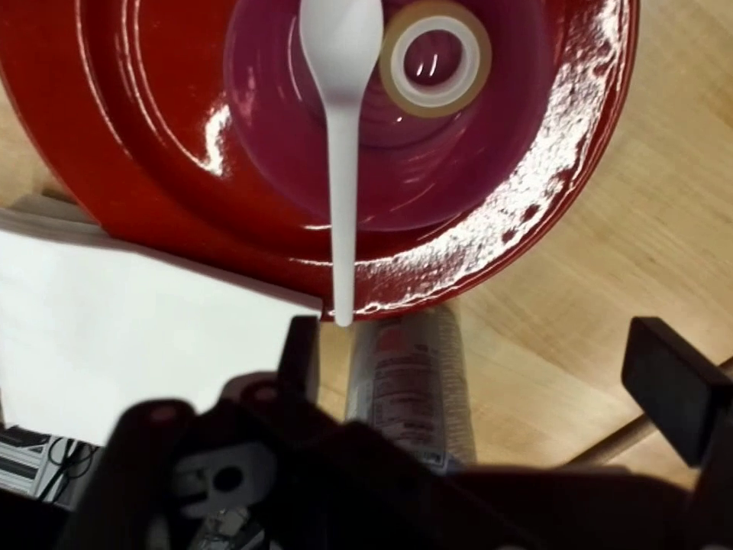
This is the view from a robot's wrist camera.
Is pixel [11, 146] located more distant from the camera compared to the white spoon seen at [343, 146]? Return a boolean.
true
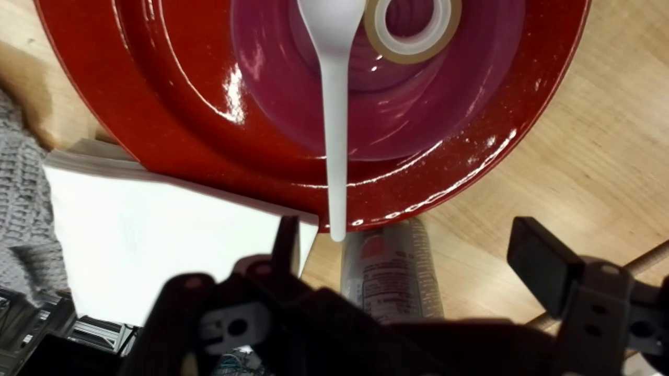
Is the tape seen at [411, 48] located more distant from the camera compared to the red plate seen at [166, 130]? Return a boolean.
false
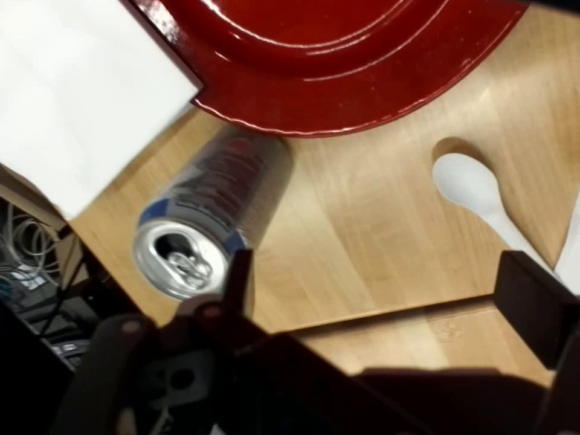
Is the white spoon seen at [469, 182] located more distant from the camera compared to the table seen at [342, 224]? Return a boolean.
false
